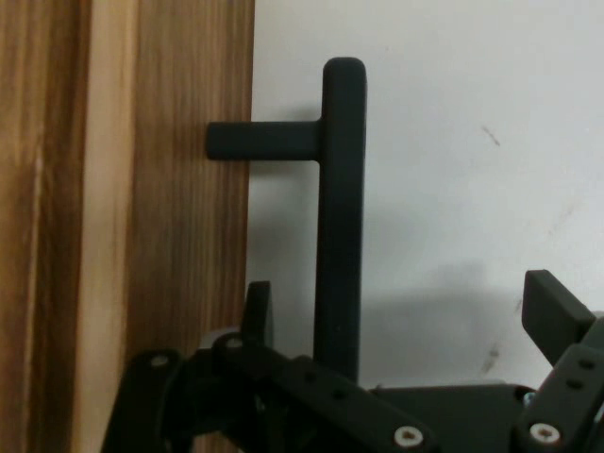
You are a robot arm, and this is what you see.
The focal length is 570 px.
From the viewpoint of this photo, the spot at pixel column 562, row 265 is 230 millimeters away.
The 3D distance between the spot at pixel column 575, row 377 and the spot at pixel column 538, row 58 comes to 167 millimeters.
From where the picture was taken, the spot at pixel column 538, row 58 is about 236 millimeters away.
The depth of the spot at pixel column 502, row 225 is 235 millimeters.
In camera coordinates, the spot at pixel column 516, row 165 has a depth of 236 millimeters.
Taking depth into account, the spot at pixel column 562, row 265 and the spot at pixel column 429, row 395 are 141 millimeters apart.
